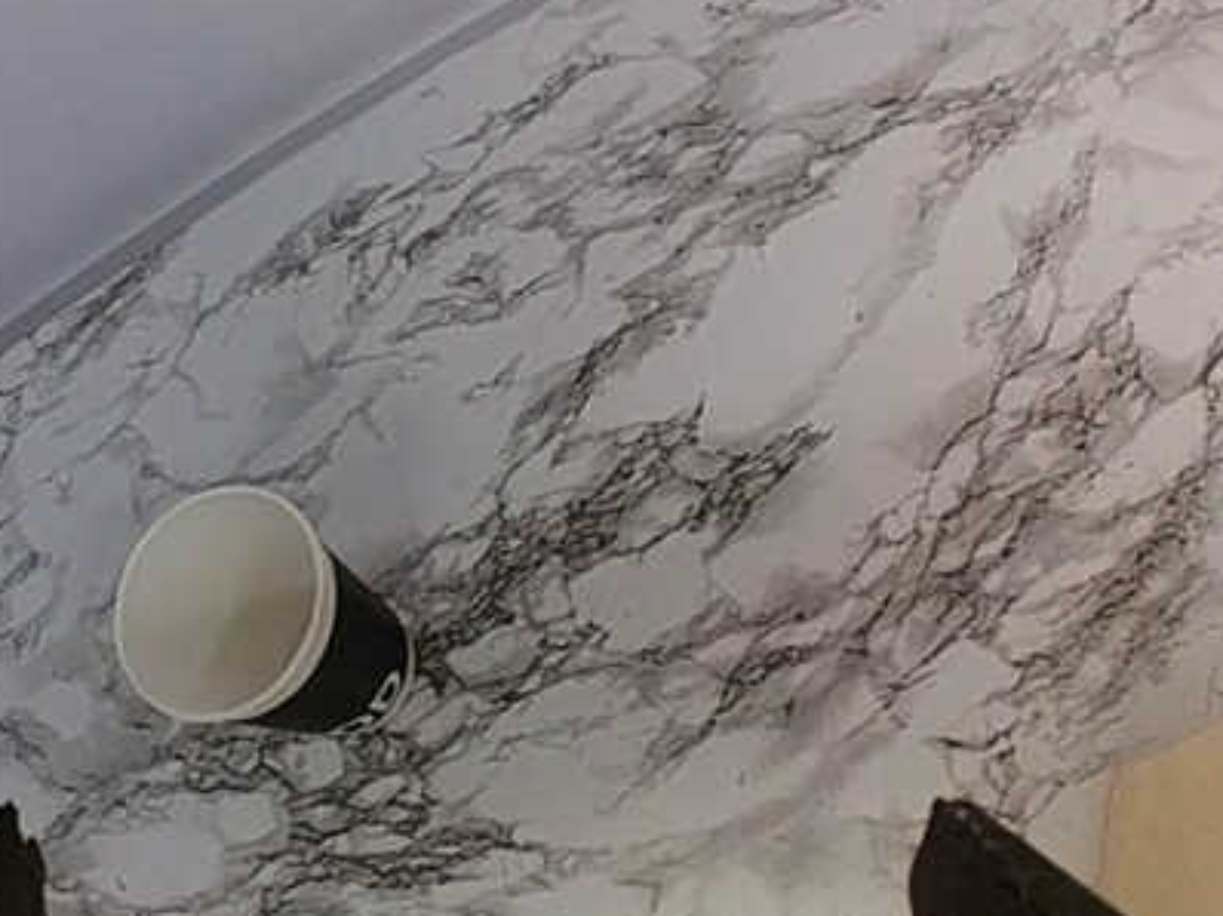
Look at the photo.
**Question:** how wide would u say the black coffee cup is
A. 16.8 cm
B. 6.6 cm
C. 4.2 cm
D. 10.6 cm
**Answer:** D.

